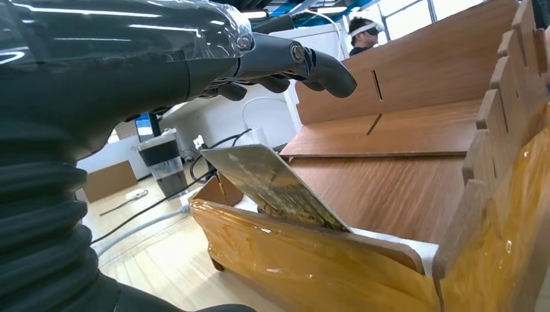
| depth reading for the spot at [425, 264] | 7.7 cm |
| the spot at [223, 184] to the spot at [440, 275] depth separation | 17.0 cm |
